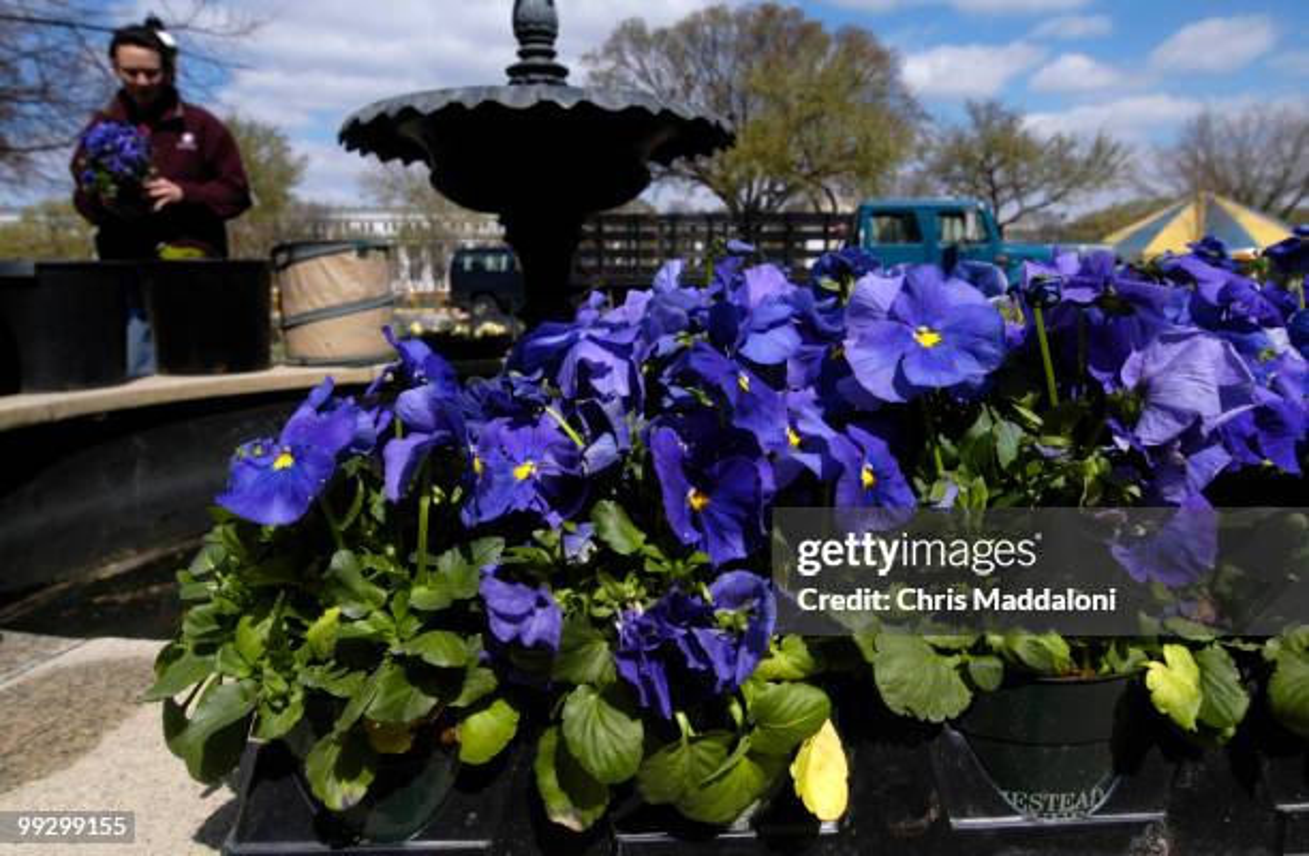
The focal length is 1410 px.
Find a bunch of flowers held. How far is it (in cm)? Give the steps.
Location: (114, 159)
Edge pixels: (101, 197), (125, 125)
Size in the image = √((125 - 101)² + (197 - 125)²) = 76 px
Physical size ≈ 26.8 cm
Distance = focal length · physical size / size in the image = 1410 · 26.8 / 76 = 497.2 cm
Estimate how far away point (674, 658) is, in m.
2.41
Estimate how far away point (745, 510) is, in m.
2.43
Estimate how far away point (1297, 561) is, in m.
2.52
